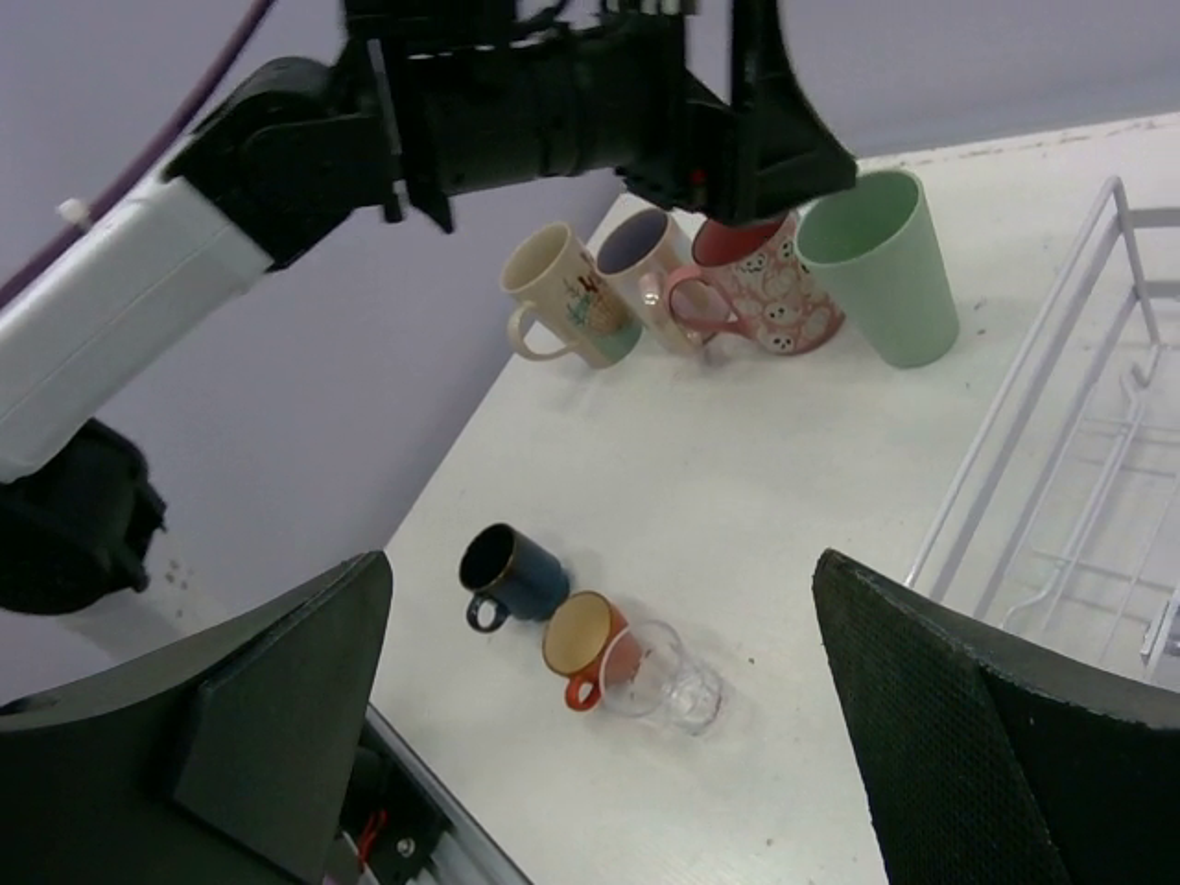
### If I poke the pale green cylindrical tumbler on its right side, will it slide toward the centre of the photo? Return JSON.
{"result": "yes"}

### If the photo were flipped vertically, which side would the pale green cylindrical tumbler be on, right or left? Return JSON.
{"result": "right"}

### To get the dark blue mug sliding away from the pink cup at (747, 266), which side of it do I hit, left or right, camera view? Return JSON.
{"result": "right"}

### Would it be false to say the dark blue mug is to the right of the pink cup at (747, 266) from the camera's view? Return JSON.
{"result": "yes"}

